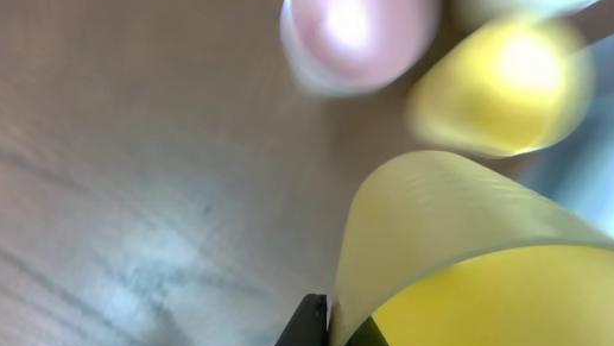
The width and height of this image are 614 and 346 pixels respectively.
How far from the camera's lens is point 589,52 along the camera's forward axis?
29.8 centimetres

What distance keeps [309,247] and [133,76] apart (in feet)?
0.56

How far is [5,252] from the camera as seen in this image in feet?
0.87

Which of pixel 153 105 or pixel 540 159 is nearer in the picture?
pixel 153 105

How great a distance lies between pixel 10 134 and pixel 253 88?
0.533ft

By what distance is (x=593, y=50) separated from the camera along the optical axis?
29.9 cm

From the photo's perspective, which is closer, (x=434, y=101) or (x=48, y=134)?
(x=434, y=101)

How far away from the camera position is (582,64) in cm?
29.7

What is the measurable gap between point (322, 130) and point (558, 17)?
212 mm

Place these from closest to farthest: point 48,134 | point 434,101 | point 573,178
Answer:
point 434,101 → point 48,134 → point 573,178

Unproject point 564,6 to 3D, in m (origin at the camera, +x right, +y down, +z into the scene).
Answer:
(0.153, -0.099, 0.221)

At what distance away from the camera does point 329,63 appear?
20.2 cm

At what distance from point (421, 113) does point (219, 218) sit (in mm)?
162

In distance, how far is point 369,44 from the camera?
20.6 centimetres

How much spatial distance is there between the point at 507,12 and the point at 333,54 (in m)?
0.15

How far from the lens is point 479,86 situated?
0.704 ft

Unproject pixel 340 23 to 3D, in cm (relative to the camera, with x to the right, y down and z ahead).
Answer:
(1.8, -8.0, 20.6)

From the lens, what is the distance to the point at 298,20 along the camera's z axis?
0.651 ft

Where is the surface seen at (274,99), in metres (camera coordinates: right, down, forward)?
(-0.022, -0.053, 0.278)

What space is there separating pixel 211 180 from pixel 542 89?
21.8 centimetres

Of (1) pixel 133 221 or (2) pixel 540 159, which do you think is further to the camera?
(2) pixel 540 159

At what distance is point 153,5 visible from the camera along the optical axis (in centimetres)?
26.6

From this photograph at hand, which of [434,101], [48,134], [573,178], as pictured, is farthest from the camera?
[573,178]
